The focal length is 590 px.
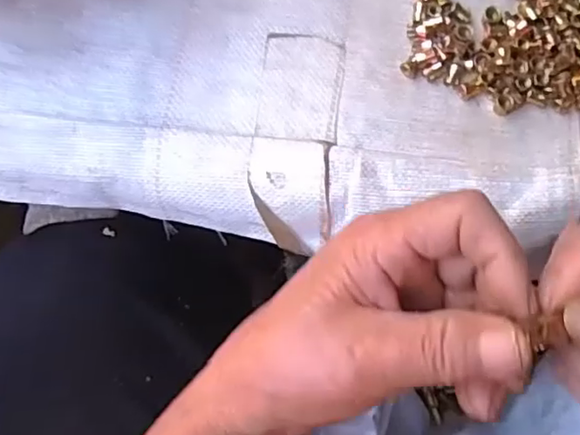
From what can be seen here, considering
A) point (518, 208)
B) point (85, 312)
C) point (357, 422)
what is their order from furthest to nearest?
point (357, 422)
point (85, 312)
point (518, 208)

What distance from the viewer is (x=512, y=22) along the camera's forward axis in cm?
29.8

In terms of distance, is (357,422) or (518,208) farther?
(357,422)

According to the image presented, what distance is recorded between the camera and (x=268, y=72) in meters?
0.315

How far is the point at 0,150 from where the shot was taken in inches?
12.77

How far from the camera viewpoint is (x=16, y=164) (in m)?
0.328

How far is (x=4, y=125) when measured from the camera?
320 mm

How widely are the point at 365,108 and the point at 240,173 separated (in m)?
0.074

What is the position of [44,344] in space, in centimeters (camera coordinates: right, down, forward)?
(-11.5, 5.9, 31.2)

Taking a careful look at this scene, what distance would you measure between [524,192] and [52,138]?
0.790 feet

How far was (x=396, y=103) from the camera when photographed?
1.003 ft

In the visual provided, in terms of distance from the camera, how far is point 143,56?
0.316 m

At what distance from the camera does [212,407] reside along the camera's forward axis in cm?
23.7

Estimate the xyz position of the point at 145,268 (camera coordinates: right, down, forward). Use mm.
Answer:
(-77, 26, 346)

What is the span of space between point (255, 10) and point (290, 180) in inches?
3.89

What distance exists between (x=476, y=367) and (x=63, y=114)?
23.7cm

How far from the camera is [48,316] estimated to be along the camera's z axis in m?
0.316

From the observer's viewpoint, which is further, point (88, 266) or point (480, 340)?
point (88, 266)

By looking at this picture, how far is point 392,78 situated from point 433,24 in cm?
3.6

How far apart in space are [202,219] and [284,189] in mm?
50

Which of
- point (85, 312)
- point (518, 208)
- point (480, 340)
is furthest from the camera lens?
point (85, 312)

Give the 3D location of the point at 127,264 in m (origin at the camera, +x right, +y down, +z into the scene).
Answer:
(-0.086, 0.023, 0.342)

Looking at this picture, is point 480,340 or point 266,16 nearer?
point 480,340
